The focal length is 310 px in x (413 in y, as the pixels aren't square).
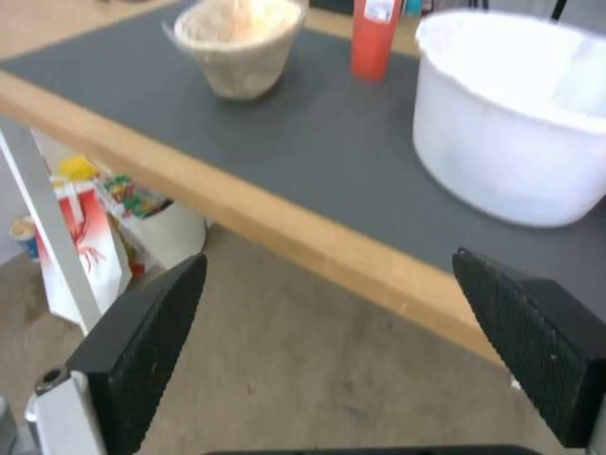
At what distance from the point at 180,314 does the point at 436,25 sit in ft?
1.249

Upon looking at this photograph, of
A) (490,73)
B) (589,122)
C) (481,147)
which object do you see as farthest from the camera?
(490,73)

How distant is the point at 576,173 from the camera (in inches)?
9.47

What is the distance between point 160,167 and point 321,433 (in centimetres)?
87.9

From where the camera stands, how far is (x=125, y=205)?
3.298 ft

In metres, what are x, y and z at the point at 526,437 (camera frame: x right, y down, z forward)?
(0.746, 0.517, 1.017)

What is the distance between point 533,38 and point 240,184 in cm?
38.6

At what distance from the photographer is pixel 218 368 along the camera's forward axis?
3.514ft

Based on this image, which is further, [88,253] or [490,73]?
[88,253]

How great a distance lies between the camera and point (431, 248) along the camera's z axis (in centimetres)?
27.2

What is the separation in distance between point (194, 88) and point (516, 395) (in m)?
1.284

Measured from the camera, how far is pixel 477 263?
10.3 cm

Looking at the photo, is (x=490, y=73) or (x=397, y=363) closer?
(x=490, y=73)

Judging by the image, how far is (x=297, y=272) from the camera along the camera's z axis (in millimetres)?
1328

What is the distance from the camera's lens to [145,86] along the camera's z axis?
0.412 meters

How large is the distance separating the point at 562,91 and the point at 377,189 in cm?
25.5

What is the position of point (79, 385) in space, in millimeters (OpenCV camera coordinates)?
(-50, 26, 68)

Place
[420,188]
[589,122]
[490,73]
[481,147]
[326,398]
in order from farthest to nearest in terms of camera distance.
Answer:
[326,398] → [490,73] → [420,188] → [481,147] → [589,122]

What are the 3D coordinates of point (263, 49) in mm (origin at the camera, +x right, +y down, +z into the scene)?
(-45, -154, 344)

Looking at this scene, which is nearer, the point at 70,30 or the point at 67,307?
the point at 70,30

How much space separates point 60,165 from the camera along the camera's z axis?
1.024 meters

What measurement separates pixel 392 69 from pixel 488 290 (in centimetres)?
47.5

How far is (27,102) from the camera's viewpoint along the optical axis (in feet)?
1.227
